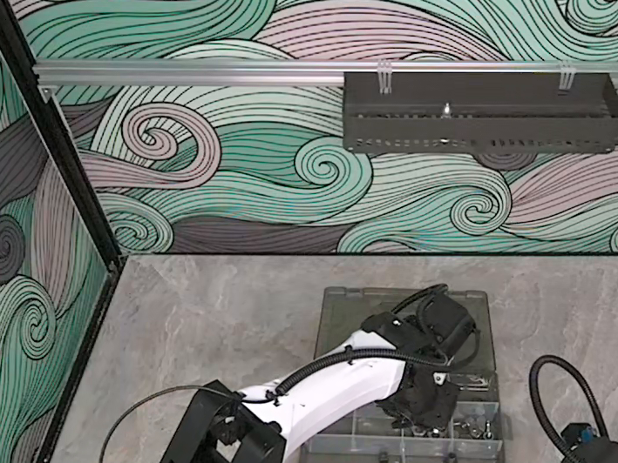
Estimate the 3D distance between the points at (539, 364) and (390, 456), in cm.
32.2
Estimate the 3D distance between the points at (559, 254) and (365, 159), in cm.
43.4
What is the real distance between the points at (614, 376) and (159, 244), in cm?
89.1
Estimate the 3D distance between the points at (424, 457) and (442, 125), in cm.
49.0
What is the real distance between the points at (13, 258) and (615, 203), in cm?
102.8
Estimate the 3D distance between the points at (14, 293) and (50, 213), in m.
0.170
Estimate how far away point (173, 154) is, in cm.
110.3
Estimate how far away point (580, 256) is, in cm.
125.4
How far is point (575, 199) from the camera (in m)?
1.188
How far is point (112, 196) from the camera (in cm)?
117.0
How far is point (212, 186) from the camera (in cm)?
114.3
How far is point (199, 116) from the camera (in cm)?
105.1
